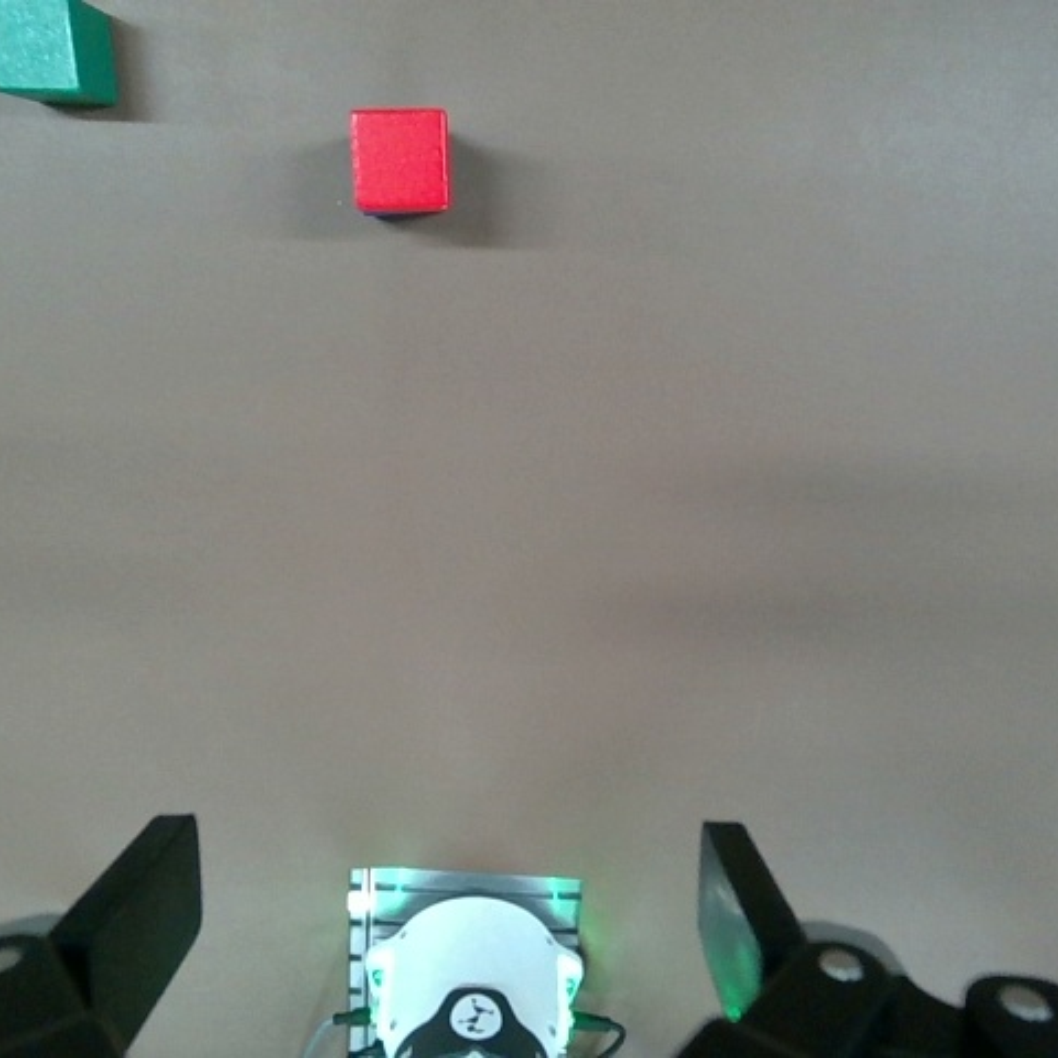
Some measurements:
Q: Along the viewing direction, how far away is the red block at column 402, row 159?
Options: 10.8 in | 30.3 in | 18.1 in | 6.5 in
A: 18.1 in
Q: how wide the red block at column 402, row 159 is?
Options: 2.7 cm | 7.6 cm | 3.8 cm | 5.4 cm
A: 5.4 cm
